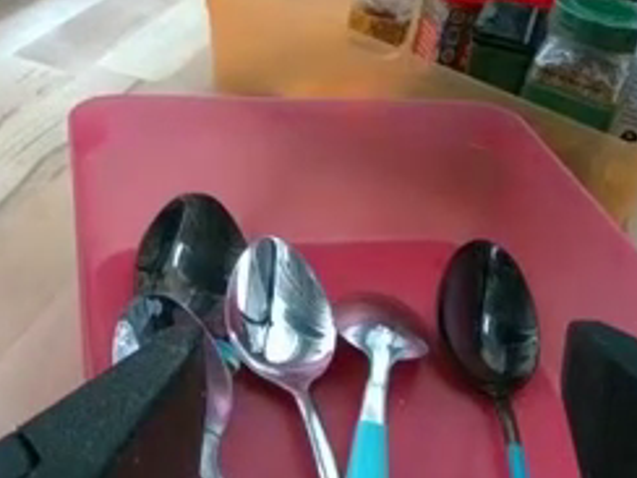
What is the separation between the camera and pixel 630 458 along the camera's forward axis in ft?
0.294

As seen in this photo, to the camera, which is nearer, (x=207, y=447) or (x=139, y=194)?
(x=207, y=447)

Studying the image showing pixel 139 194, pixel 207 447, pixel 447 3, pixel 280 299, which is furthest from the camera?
pixel 447 3

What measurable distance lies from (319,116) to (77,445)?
0.286m

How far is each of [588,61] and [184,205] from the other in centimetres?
18.2

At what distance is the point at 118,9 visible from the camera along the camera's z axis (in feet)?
1.828

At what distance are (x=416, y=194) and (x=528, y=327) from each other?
87mm

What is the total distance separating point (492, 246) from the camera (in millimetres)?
341

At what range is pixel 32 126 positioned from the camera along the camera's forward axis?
42.3cm

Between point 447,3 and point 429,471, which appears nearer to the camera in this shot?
point 429,471

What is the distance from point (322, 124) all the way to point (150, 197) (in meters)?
0.077

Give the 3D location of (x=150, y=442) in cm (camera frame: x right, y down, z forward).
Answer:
(-1.6, 1.9, 8.0)

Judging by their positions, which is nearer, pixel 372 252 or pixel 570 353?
pixel 570 353

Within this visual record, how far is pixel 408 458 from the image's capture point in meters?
0.288

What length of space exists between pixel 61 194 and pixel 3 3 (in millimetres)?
221

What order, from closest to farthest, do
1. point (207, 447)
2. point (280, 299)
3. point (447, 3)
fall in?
point (207, 447), point (280, 299), point (447, 3)

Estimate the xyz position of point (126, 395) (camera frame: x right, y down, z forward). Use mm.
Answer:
(-19, 15, 83)

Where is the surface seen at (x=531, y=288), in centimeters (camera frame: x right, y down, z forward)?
(8.6, 2.0, 34.5)

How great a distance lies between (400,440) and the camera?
0.964 ft

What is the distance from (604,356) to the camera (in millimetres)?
96

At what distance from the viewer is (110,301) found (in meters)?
0.328

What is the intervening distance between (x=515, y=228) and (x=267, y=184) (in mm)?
106

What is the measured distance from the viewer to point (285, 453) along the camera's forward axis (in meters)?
0.281
